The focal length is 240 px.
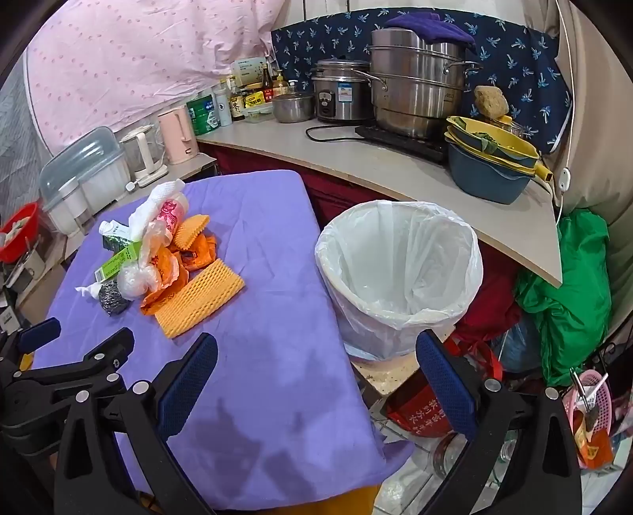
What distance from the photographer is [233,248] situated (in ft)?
1.33

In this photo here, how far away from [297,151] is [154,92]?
31.95 inches

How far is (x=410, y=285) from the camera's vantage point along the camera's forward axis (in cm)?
50.1

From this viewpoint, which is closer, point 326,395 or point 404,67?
point 326,395

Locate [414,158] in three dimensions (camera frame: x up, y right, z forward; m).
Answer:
(0.285, 0.254, 0.570)

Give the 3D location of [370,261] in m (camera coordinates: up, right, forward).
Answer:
(0.010, 0.107, 0.497)

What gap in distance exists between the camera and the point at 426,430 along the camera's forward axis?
2.126 ft

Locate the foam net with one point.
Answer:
(200, 299)

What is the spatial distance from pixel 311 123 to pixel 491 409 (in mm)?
991

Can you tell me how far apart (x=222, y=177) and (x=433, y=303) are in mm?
585

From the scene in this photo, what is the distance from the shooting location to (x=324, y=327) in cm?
30.3

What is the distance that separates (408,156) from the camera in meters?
0.58

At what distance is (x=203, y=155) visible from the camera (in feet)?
2.85

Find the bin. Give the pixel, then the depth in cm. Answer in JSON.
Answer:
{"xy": [400, 273], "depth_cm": 50.5}

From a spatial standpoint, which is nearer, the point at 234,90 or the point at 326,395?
the point at 326,395

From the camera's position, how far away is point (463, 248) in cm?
33.9

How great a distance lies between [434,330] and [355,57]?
3.540 feet

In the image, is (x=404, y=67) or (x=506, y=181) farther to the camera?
(x=404, y=67)

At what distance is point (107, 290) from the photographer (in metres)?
0.29
